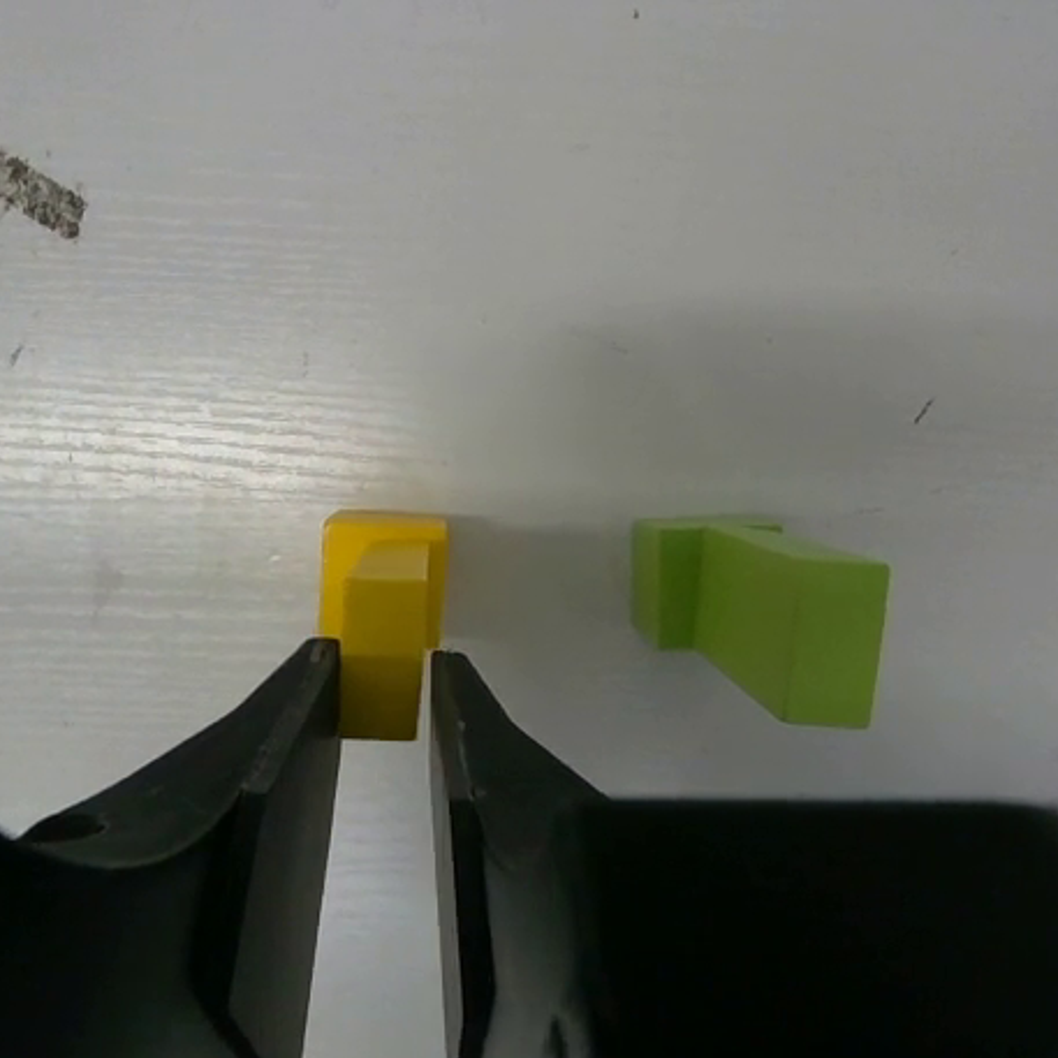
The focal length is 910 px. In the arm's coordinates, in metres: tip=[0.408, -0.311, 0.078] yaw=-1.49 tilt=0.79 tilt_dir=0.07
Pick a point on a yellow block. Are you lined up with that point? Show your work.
Yellow block: pixel (403, 612)
Spot straight below the gripper: (379, 665)
Error right in the picture ~ 0.004 m
Error up in the picture ~ 0.011 m
Picture right, in the arm's axes = (cos(yaw), sin(yaw)) = (cos(-1.49), sin(-1.49)) = (0.081, -0.997)
Picture up, in the arm's axes = (-sin(yaw), cos(yaw)) = (0.997, 0.081)
Move = error right * picture right + error up * picture up = 0.004 * (0.081, -0.997) + 0.011 * (0.997, 0.081) = (0.011, -0.003) m
Goal = tip + move = (0.408, -0.311) + (0.011, -0.003) = (0.419, -0.314) m
Length of the move = sqrt(0.011**2 + (-0.003)**2) = 0.011 m
Lined up (within 0.02 m)? 0.011 < 0.02, so yes
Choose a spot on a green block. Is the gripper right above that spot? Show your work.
Green block: pixel (665, 545)
Spot straight below the gripper: (379, 665)
Error right in the picture ~ 0.056 m
Error up in the picture ~ 0.018 m
Picture right, in the arm's axes = (cos(yaw), sin(yaw)) = (cos(-1.49), sin(-1.49)) = (0.081, -0.997)
Picture up, in the arm's axes = (-sin(yaw), cos(yaw)) = (0.997, 0.081)
Move = error right * picture right + error up * picture up = 0.056 * (0.081, -0.997) + 0.018 * (0.997, 0.081) = (0.022, -0.054) m
Goal = tip + move = (0.408, -0.311) + (0.022, -0.054) = (0.430, -0.365) m
Length of the move = sqrt(0.022**2 + (-0.054)**2) = 0.058 m
Lined up (within 0.02 m)? 0.058 >= 0.02, so no
